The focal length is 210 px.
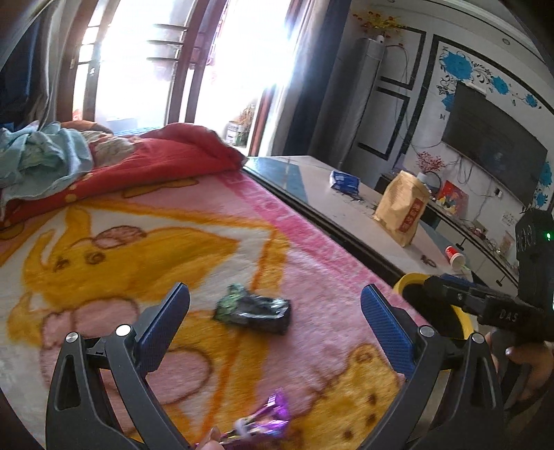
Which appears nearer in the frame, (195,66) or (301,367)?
(301,367)

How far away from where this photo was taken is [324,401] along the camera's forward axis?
14.5cm

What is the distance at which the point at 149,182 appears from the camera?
0.357m

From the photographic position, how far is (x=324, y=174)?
1.188 m

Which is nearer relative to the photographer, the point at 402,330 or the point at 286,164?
the point at 402,330

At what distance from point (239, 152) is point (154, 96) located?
1232 millimetres

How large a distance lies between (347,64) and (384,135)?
89.7 centimetres

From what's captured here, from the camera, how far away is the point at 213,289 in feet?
0.736

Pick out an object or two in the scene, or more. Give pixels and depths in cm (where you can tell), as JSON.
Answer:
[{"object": "dark crumpled wrapper", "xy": [252, 309], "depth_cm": 19.9}, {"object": "purple foil wrapper", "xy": [266, 421]}, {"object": "red quilt", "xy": [155, 156], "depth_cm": 38.1}, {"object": "pink blanket", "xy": [145, 242], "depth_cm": 24.7}]

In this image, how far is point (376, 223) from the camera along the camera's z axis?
32.79 inches

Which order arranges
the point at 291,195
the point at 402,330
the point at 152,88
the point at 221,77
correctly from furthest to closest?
the point at 221,77
the point at 152,88
the point at 291,195
the point at 402,330

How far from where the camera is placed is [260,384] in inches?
5.91

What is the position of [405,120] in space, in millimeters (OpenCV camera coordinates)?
(1415, -1160, 1788)

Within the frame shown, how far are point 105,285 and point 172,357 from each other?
0.374ft

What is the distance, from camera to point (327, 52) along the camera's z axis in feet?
4.663

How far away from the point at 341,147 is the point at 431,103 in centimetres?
119.7

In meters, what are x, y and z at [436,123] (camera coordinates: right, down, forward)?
(1.673, -1.083, 1.540)

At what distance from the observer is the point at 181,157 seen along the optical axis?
0.411 meters
